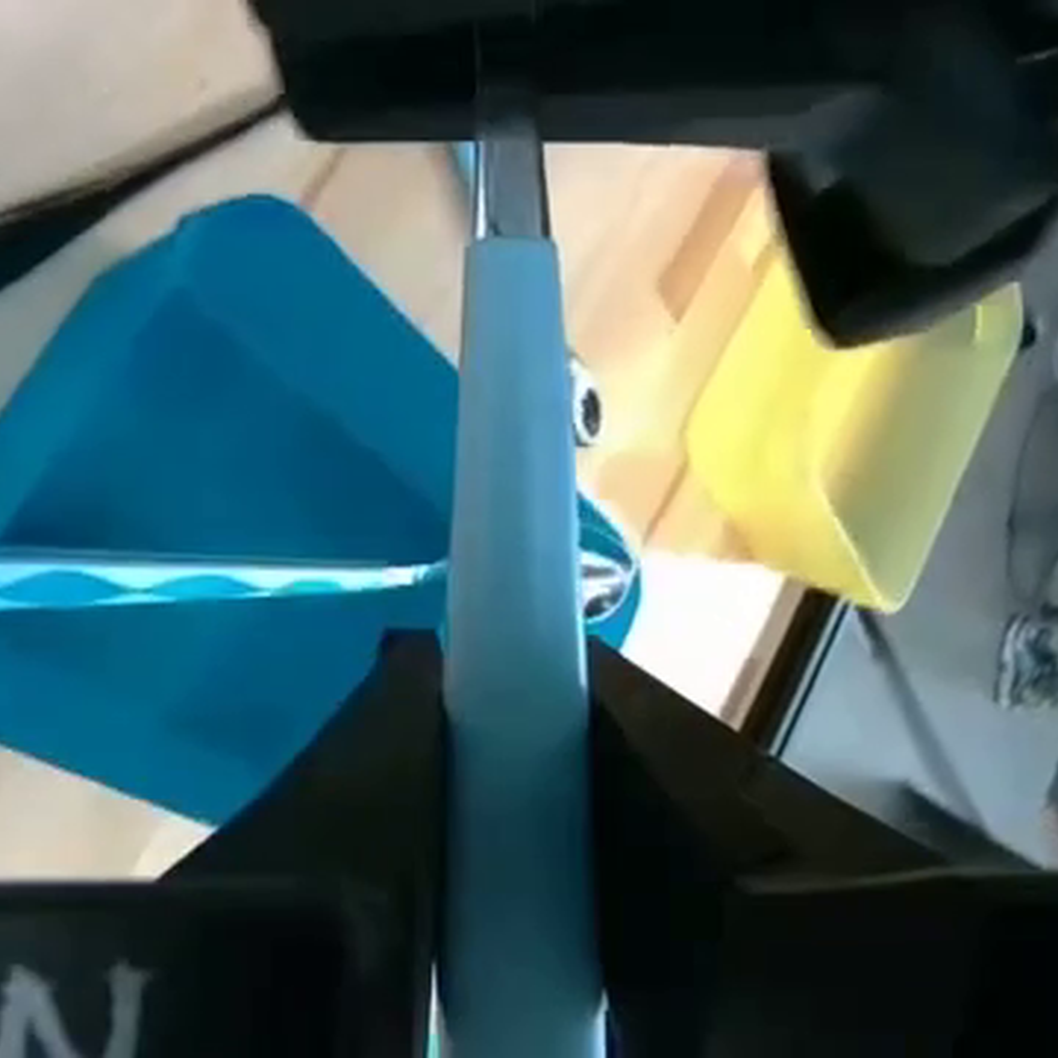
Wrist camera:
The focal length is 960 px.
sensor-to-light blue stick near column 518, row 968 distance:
0.073m
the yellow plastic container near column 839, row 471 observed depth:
0.493m
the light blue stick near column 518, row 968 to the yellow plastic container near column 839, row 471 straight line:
0.472m
